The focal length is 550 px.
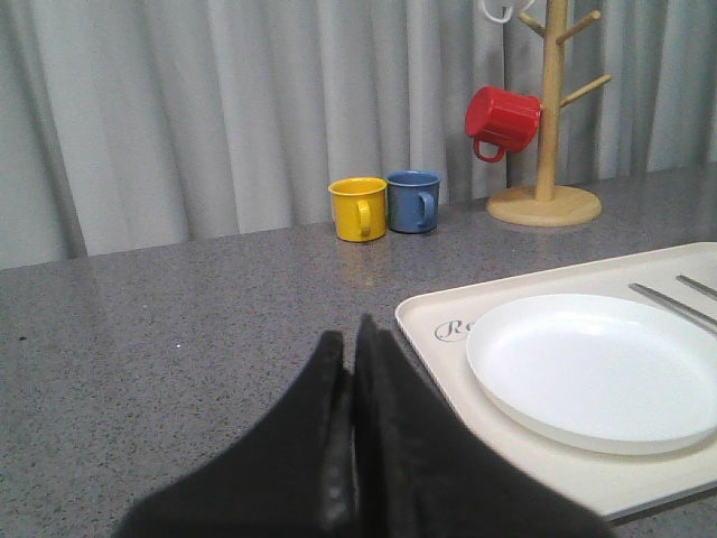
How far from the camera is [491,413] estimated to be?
1.276ft

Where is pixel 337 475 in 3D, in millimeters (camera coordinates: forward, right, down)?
(70, -3, 29)

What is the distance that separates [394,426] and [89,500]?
1.134ft

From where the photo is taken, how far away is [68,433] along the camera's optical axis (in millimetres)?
408

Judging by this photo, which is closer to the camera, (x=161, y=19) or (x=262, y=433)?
(x=262, y=433)

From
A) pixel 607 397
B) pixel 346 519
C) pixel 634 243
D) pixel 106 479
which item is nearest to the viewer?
pixel 346 519

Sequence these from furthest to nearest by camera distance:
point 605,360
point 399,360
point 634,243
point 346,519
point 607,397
point 634,243
point 605,360
point 607,397
point 399,360
point 346,519

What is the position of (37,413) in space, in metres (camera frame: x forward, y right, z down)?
(0.434, -0.252, 0.132)

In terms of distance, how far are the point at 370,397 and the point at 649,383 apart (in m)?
0.376

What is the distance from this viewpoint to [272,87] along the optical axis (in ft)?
2.409

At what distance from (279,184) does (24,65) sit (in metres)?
0.340

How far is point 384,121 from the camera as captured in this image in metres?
0.799

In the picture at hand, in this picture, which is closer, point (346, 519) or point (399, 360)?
point (346, 519)

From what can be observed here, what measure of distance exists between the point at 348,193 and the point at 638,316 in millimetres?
402

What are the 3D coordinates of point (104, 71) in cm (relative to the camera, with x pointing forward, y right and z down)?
(67.4, -31.0, -21.0)

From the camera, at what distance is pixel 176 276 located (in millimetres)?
663

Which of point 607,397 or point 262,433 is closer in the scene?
point 262,433

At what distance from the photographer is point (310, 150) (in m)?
0.787

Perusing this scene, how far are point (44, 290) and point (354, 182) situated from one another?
0.403 meters

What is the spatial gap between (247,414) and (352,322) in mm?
149

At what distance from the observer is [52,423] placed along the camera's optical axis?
0.420m

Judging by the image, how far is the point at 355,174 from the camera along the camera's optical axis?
0.799 m

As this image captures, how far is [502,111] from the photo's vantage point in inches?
27.03
